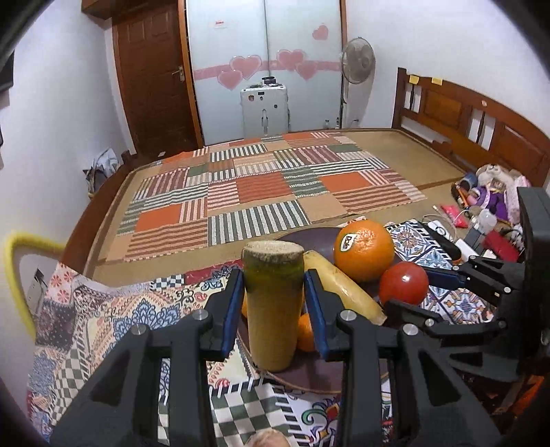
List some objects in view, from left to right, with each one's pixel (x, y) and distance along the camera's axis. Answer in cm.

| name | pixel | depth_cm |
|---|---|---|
| patchwork striped mat | [240, 190] | 74.3 |
| white suitcase | [265, 108] | 145.6 |
| orange fruit | [305, 342] | 15.2 |
| dark brown plate | [306, 371] | 14.6 |
| white electric fan | [358, 61] | 119.9 |
| orange fruit | [363, 250] | 19.0 |

